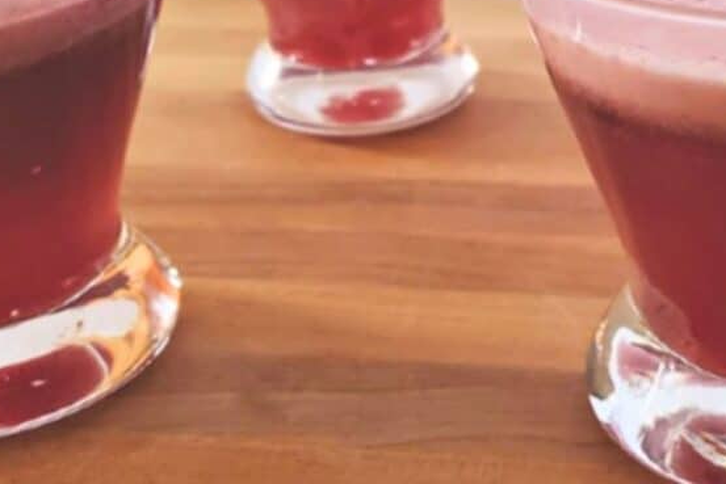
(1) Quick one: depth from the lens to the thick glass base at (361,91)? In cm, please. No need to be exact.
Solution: Roughly 55 centimetres.
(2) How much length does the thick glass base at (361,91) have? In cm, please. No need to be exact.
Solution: 6 centimetres end to end.
